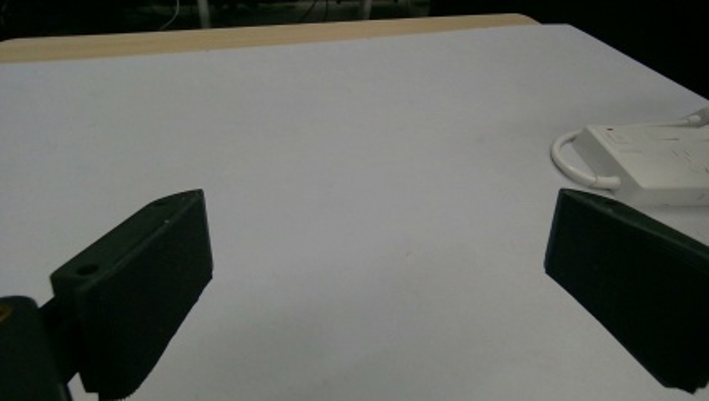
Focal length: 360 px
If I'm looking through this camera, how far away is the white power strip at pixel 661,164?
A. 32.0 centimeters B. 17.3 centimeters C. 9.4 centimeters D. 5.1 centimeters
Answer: A
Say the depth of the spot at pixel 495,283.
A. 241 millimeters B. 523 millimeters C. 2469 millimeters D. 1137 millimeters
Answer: A
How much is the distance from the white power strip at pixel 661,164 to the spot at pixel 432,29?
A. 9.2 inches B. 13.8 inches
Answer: B
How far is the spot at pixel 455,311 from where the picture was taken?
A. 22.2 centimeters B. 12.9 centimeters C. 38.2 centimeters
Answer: A
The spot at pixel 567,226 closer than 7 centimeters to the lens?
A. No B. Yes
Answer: A
